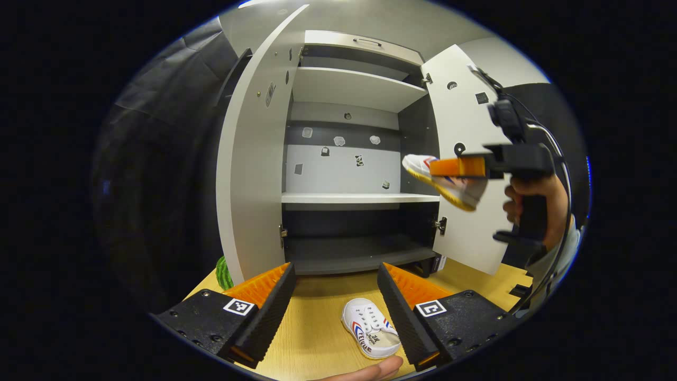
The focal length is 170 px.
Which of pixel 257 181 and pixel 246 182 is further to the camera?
pixel 257 181

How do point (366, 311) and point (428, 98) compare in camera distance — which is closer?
point (366, 311)

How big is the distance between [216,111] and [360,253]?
0.96m

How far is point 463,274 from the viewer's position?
420 mm

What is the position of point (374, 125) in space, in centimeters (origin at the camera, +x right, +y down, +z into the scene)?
(15.9, -33.0, 66.0)

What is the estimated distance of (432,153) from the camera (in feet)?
1.56

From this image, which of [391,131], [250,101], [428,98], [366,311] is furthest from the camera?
[391,131]

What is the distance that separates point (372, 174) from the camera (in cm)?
67.8

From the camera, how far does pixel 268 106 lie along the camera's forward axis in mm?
184

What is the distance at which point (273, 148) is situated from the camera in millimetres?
254

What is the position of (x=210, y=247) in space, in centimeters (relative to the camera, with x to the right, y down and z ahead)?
(-59.6, 28.9, 58.3)

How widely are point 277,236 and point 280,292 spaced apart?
0.21m

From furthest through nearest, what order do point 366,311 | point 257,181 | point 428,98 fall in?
1. point 428,98
2. point 366,311
3. point 257,181

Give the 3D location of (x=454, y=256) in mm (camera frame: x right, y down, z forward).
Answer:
(322, 199, 352)

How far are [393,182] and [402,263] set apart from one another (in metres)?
0.41

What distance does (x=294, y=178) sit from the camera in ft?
2.03

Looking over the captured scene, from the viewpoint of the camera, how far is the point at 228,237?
0.11 metres

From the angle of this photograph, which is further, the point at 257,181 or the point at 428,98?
the point at 428,98

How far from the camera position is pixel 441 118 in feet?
1.33

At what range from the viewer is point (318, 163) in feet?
2.07

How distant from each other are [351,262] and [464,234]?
12.13 inches

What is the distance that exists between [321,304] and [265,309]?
389 mm

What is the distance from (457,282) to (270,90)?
2.424 feet
